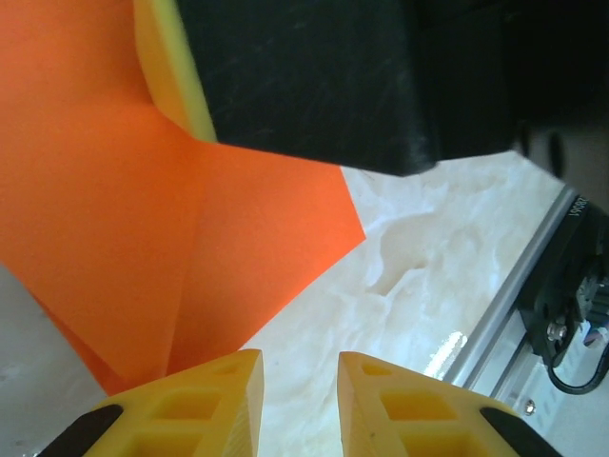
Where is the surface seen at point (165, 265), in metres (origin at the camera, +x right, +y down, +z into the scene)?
(-0.036, 0.009, 0.100)

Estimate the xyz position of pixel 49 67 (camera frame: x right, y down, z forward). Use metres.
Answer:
(-0.054, -0.036, 0.081)

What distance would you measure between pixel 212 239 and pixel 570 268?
23.4cm

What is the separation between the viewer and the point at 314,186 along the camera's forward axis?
0.413 feet

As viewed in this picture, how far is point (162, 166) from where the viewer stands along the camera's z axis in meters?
0.097

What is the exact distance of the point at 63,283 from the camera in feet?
0.285

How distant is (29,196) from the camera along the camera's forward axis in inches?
3.21

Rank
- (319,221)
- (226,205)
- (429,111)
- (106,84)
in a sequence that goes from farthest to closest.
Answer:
(319,221) > (226,205) > (106,84) > (429,111)

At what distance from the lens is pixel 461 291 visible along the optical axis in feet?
0.605

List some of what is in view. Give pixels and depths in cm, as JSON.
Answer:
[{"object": "creased paper", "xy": [144, 210], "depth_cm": 9.6}, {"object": "rail", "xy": [508, 292], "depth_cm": 21.4}]

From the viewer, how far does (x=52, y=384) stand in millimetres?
88

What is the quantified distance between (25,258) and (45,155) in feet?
0.076

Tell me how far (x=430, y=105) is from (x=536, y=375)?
0.270 metres

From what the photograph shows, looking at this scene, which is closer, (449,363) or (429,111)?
(429,111)

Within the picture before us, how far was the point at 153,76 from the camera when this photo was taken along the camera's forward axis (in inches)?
2.99

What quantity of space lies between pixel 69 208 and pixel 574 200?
0.929ft

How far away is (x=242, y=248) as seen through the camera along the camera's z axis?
4.45 inches

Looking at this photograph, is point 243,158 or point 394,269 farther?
point 394,269
